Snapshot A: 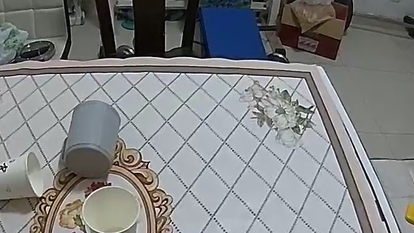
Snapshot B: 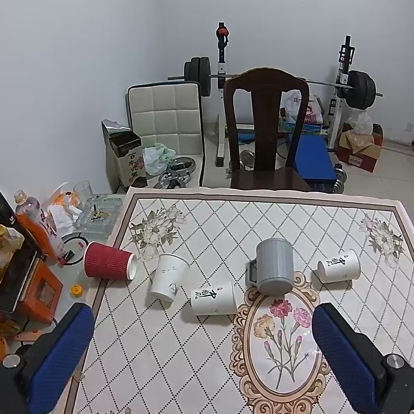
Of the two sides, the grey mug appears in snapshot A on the left.
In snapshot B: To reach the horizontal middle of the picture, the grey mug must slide left.
